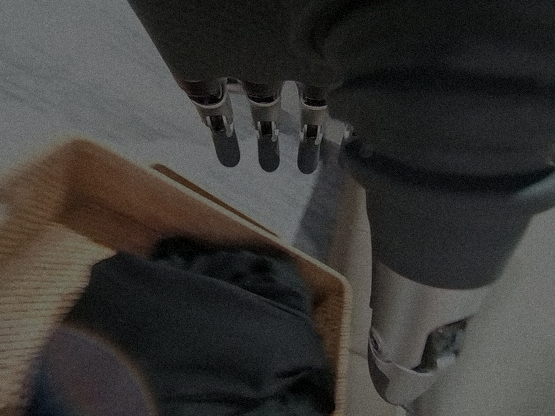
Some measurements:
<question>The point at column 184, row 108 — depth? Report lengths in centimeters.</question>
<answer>72.0 cm</answer>
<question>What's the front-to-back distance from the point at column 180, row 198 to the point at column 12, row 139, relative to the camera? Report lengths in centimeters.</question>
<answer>14.5 cm</answer>
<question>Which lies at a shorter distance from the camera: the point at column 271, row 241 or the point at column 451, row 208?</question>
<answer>the point at column 451, row 208</answer>
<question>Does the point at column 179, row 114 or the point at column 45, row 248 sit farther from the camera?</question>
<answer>the point at column 179, row 114</answer>
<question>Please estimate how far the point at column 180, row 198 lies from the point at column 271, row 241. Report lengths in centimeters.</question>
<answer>11.6 cm</answer>
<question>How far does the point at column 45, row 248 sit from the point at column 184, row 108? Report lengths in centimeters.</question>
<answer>53.8 cm</answer>
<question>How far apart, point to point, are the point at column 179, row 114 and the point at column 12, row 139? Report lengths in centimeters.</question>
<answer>34.2 cm</answer>
